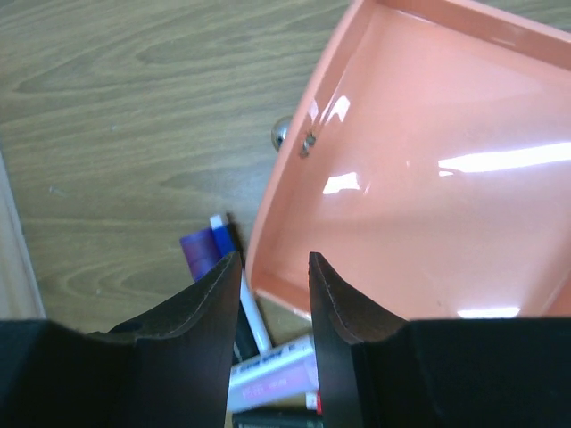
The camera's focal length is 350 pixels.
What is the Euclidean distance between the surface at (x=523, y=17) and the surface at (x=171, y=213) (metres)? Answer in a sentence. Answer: The surface at (x=523, y=17) and the surface at (x=171, y=213) are 0.253 metres apart.
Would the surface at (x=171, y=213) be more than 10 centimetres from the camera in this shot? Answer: yes
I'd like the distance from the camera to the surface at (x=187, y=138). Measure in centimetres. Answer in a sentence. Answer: The surface at (x=187, y=138) appears at a camera distance of 25.3 centimetres.
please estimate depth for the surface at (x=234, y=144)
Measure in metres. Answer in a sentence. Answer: Along the camera's viewing axis, the surface at (x=234, y=144) is 0.244 metres out.
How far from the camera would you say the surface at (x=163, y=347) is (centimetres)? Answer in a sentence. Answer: From the lens, the surface at (x=163, y=347) is about 5.9 centimetres away.
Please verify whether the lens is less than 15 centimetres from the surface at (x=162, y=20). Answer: no
